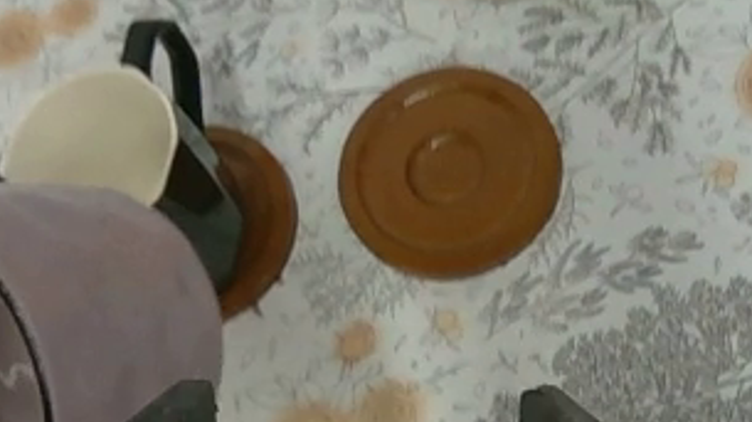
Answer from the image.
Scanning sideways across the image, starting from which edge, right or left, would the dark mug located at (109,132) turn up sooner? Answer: left
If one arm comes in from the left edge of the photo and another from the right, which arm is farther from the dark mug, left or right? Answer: right
